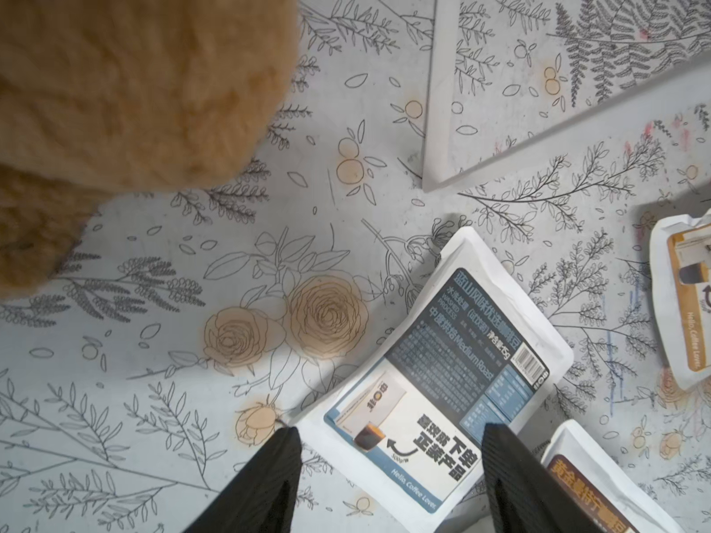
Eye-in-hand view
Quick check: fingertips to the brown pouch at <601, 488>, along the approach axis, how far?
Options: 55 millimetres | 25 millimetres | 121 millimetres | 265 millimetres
25 millimetres
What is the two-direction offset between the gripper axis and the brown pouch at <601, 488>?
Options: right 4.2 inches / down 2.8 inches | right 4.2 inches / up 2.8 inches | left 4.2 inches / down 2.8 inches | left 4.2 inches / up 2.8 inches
right 4.2 inches / down 2.8 inches
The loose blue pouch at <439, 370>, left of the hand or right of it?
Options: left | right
right
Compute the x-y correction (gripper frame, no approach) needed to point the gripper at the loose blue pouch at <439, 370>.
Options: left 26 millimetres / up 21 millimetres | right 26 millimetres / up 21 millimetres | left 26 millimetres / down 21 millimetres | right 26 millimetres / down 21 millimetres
right 26 millimetres / down 21 millimetres
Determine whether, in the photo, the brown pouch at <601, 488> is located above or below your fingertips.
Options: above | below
below
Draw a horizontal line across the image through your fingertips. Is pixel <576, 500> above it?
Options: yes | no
no
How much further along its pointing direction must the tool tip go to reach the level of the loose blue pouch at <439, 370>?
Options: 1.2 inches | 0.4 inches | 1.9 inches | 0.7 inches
1.9 inches
